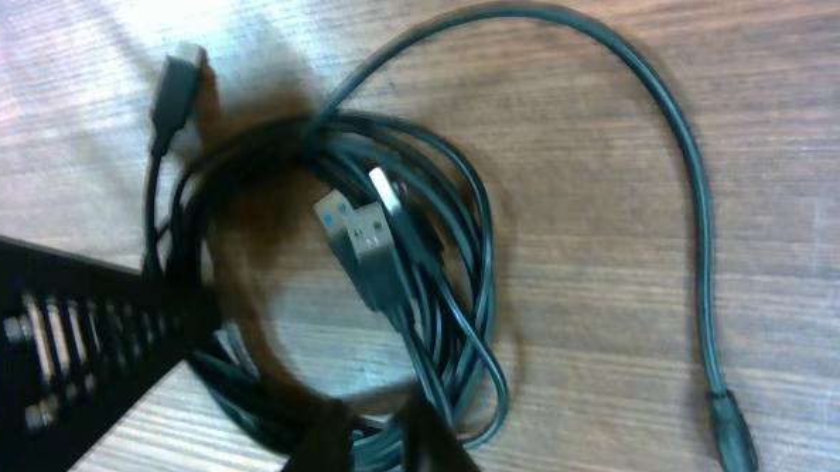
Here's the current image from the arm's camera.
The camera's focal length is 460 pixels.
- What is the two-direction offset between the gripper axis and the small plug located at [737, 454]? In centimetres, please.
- 9.2 centimetres right, then 2.6 centimetres down.
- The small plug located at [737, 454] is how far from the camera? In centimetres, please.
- 11.8 centimetres.
